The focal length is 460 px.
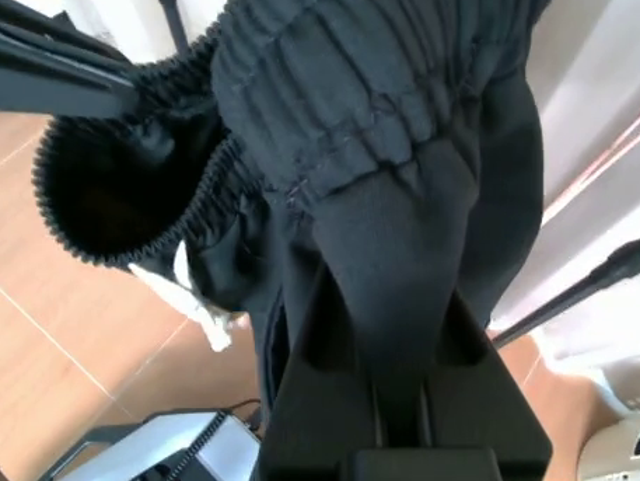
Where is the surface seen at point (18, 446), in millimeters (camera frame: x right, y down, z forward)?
(-718, 493, 1091)

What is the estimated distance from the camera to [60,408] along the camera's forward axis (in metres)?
1.130

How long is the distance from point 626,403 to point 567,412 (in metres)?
0.145

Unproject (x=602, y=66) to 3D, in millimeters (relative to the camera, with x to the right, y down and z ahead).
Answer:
(347, -213, 529)

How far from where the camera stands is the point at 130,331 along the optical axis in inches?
48.16

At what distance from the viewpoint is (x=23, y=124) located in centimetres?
150.1

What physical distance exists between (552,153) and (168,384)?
1.030m

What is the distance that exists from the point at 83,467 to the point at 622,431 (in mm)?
1138

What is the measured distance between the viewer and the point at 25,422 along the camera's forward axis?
3.655 ft

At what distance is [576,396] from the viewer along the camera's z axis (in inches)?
45.37

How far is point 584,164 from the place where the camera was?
0.718 metres

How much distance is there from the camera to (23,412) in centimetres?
112.4

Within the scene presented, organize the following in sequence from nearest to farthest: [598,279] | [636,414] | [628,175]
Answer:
1. [598,279]
2. [628,175]
3. [636,414]

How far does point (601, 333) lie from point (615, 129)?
536 mm

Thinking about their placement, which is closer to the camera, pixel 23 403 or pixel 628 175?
pixel 628 175

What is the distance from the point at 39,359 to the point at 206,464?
0.601 m

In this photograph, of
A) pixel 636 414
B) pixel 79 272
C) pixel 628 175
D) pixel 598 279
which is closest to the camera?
pixel 598 279

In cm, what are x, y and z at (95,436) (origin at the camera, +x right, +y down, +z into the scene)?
(-44.4, 39.1, 90.4)

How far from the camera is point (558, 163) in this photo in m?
0.737

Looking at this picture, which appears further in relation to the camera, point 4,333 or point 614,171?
point 4,333

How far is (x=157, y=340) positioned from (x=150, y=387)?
123mm

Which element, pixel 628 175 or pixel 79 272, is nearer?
pixel 628 175

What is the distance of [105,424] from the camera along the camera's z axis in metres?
1.119
